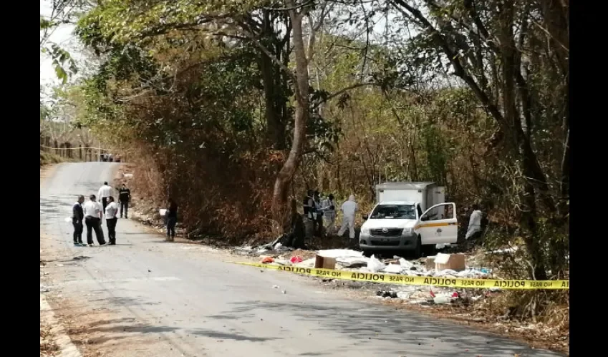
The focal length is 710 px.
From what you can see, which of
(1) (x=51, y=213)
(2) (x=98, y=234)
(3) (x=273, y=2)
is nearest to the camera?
(3) (x=273, y=2)

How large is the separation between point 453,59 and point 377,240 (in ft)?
29.6

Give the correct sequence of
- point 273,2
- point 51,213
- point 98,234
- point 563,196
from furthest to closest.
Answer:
1. point 51,213
2. point 98,234
3. point 273,2
4. point 563,196

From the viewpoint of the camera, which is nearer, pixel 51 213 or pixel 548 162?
pixel 548 162

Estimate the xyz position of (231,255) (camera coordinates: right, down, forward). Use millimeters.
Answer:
(-2308, 2468, 22612)

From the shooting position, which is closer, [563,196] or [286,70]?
[563,196]

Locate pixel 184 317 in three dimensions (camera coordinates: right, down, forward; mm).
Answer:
(-1928, 2240, 11424)

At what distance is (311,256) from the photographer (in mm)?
20892

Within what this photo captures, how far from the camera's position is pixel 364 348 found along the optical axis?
924 cm

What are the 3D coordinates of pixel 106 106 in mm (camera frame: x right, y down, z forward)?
(-7724, -2799, 27690)

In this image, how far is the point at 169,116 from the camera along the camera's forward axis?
27455 mm

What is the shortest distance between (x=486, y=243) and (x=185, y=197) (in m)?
19.0

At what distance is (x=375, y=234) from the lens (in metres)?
21.8

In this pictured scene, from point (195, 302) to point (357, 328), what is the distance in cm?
351

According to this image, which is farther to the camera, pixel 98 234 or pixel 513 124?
pixel 98 234

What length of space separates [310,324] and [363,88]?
25861mm

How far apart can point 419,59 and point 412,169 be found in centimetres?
1929

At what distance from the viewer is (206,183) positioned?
28033 mm

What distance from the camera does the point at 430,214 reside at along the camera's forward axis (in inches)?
910

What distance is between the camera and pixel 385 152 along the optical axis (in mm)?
35779

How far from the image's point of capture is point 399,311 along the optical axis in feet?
41.8

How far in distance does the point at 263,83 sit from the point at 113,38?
24.2 ft

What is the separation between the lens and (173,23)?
802 inches
